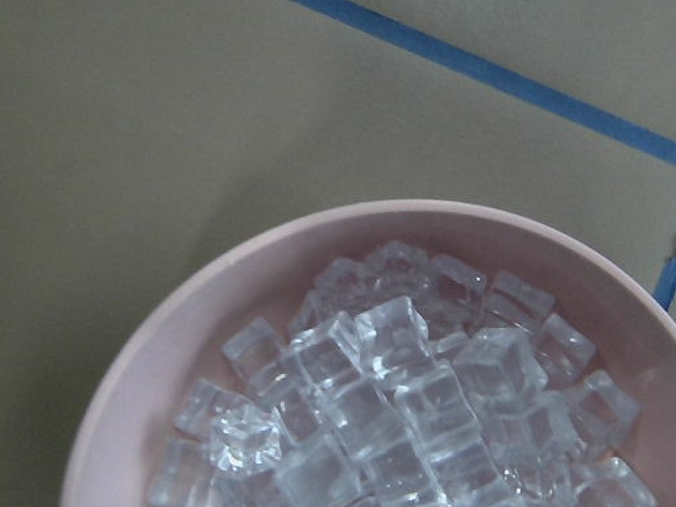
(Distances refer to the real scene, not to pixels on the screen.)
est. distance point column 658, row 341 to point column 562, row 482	68 millimeters.
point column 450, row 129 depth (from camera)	274 millimeters.
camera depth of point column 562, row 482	218 millimeters.
